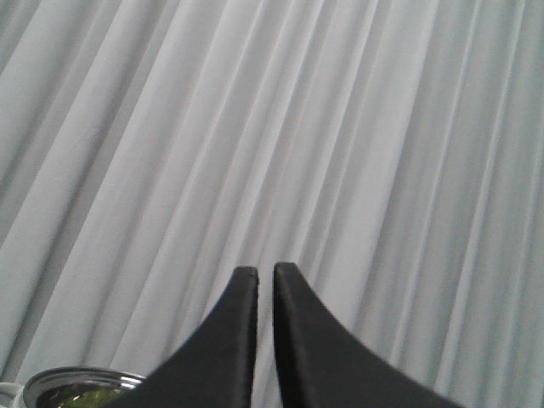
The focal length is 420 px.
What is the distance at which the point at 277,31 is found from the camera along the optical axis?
37.13 inches

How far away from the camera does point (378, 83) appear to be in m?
0.970

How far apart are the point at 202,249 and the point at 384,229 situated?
405 millimetres

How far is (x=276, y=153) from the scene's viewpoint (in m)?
0.910

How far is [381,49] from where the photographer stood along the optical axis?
0.993 metres

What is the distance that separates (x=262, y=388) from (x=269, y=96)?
598 millimetres

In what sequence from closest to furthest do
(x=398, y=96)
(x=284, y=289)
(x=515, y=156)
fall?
1. (x=284, y=289)
2. (x=398, y=96)
3. (x=515, y=156)

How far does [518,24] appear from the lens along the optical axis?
111.8 cm

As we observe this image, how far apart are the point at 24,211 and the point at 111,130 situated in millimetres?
211

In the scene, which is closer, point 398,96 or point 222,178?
point 222,178

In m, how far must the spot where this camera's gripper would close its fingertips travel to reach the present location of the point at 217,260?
0.744

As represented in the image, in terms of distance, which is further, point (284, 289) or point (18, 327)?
point (18, 327)

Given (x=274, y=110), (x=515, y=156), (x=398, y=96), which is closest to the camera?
(x=274, y=110)

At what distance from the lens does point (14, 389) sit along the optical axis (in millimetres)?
465

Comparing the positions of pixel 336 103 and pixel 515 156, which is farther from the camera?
pixel 515 156

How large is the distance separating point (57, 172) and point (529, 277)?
1.055 meters

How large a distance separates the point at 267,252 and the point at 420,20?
680 mm

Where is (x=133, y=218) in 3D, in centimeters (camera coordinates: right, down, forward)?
(-25.2, 6.4, 83.4)

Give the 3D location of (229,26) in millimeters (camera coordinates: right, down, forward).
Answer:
(-68, -341, 902)

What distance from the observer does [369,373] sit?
2.64 inches

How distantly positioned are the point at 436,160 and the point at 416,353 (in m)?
0.434

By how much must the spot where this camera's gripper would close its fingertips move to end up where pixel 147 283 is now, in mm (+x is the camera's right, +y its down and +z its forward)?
(-214, 152, 670)

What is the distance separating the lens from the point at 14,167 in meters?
0.786

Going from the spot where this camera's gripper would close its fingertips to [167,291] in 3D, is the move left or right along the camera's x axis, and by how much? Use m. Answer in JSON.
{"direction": "left", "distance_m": 0.184}

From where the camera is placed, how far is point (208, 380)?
0.214 feet

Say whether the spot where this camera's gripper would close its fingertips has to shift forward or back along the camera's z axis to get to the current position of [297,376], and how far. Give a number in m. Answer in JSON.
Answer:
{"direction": "back", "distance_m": 0.047}

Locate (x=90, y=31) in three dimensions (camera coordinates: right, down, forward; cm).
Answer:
(-32.9, -29.7, 81.6)
